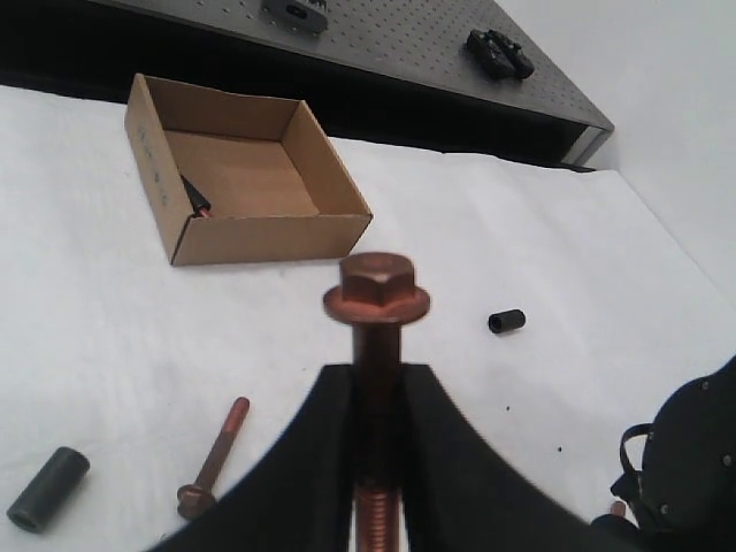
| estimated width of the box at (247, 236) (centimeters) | 15.8 |
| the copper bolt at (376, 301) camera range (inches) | 3.9 |
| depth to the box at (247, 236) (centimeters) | 39.9 |
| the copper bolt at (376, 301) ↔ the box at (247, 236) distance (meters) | 0.313 |
